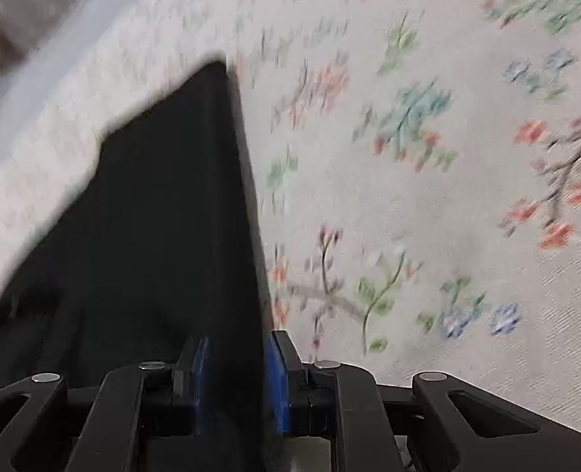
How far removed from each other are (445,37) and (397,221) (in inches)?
4.22

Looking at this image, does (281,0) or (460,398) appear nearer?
(460,398)

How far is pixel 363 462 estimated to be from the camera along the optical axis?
64 millimetres

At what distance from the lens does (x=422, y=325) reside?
171 millimetres

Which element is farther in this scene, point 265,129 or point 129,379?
point 265,129

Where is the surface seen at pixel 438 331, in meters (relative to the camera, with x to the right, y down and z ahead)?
(0.052, 0.033, 0.166)

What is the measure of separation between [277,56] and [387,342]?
0.233 metres

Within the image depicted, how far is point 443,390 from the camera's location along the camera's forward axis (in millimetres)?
89

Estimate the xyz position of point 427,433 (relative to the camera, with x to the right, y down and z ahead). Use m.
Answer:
(0.025, 0.035, 0.081)

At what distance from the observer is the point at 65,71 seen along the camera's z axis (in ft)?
2.789

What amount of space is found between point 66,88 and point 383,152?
28.36 inches

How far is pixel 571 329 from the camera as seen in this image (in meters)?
0.134

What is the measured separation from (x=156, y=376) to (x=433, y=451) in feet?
0.183

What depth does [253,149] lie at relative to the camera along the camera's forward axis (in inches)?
11.81

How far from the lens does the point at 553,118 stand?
0.560 ft

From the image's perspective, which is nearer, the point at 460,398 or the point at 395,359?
the point at 460,398

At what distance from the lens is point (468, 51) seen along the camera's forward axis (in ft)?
0.717

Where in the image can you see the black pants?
(164, 226)
